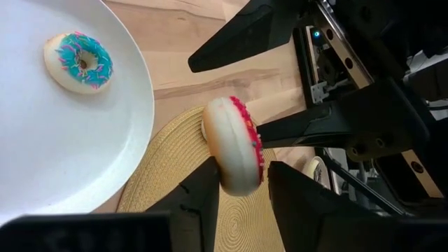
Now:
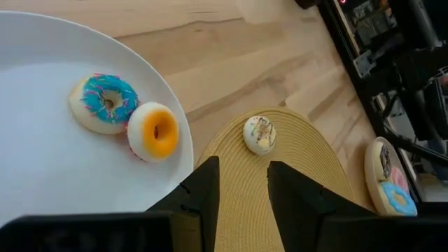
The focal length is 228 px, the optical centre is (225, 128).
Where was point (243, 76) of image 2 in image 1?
[213, 72]
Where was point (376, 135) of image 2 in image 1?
[315, 154]
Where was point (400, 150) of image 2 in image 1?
[332, 172]
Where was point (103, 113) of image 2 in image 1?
[75, 70]
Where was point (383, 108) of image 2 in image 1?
hidden
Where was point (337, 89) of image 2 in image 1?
[292, 107]
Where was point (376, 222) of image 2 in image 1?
on the gripper
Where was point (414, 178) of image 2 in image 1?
hidden
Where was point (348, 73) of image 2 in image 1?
[304, 96]
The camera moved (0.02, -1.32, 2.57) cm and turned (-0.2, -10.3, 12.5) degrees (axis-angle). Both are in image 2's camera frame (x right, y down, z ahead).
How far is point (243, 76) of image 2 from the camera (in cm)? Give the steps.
Same point in image 1: (213, 72)
Lens distortion: small
Without the rotation = (213, 72) rotated by (0.2, 10.3, -12.5) degrees = (242, 71)
Disparity in y = 71 − 76 = -5 px, too small to triangulate
Estimated depth ≈ 31.5 cm
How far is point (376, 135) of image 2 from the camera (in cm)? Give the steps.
Same point in image 1: (315, 154)
Lens distortion: small
Without the rotation = (315, 154) rotated by (0.2, 10.3, -12.5) degrees = (370, 129)
Disparity in x = 370 − 376 = -6 px, too small to triangulate
Estimated depth ≈ 59.7 cm
